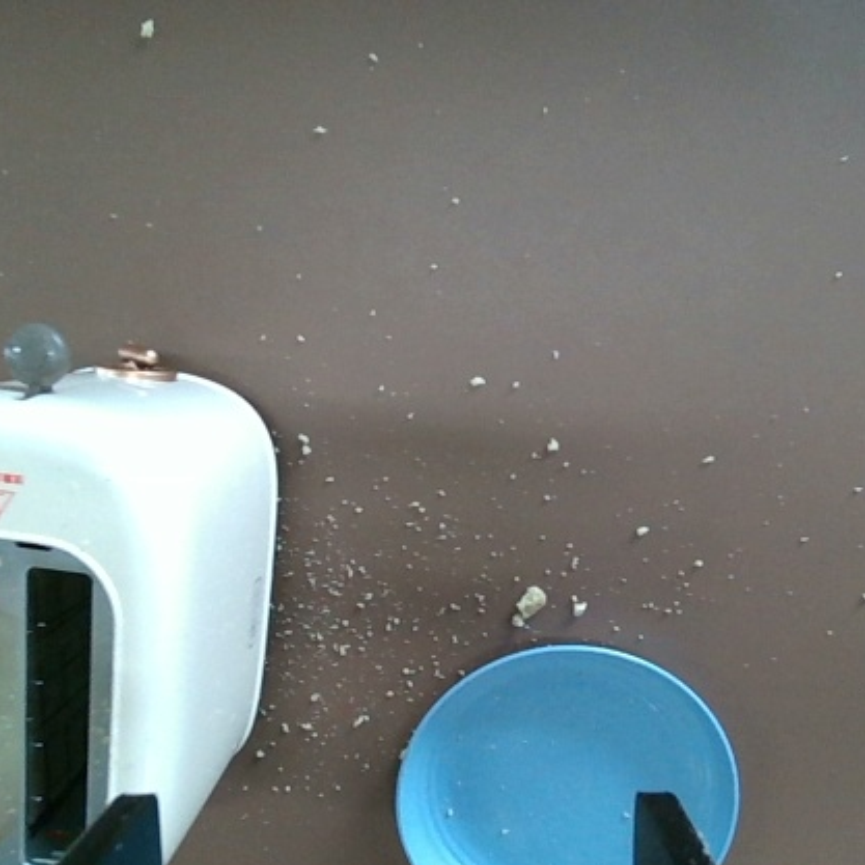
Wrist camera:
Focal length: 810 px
(1) You're trying to reach the blue plate at (523, 772). Move left or right?
1. left 2. right
Solution: 2.
(2) From the tips of the fingers, how far forward along the approach axis is the toaster at (104, 492)?
1. 29cm 2. 13cm 3. 19cm
Solution: 2.
(3) How much do the fingers need to go left or right to get in line with the toaster at (104, 492)?
1. 11cm to the left 2. 11cm to the right
Solution: 1.
(4) Looking down the gripper's axis, how far ahead of the tips is the blue plate at (523, 772)?
1. 15cm 2. 30cm
Solution: 2.
